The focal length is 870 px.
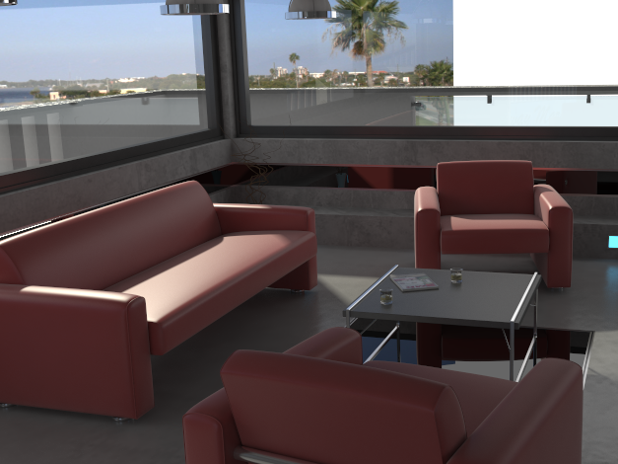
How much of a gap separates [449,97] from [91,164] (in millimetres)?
3374

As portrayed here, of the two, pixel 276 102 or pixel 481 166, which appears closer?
pixel 481 166

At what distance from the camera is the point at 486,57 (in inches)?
316

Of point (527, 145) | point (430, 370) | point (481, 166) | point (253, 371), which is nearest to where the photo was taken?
point (253, 371)

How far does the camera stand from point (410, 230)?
26.5ft

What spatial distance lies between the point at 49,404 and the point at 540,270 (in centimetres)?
389

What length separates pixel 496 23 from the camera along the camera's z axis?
7.94 m

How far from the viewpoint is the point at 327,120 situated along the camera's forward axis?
8.74m

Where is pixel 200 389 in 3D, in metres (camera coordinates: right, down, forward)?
(-0.61, 0.89, 5.02)

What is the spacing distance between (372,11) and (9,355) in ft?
16.5

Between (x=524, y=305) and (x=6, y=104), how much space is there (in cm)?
376

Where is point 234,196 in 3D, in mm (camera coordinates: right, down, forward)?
(-767, -360, 9086)

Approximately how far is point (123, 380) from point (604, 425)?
95.9 inches

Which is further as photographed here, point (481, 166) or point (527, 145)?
point (527, 145)

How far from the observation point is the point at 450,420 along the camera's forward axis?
2656mm

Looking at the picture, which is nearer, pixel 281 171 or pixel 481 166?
pixel 481 166

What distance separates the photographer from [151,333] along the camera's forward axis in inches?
182

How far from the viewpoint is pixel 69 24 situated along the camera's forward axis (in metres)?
6.75

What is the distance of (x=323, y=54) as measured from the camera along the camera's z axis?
28.3 ft

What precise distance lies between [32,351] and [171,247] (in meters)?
1.67

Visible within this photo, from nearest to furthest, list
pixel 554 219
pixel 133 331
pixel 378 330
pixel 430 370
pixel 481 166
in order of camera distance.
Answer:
1. pixel 430 370
2. pixel 133 331
3. pixel 378 330
4. pixel 554 219
5. pixel 481 166

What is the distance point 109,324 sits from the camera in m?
4.47

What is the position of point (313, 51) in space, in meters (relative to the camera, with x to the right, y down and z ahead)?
(0.05, -1.77, 8.65)
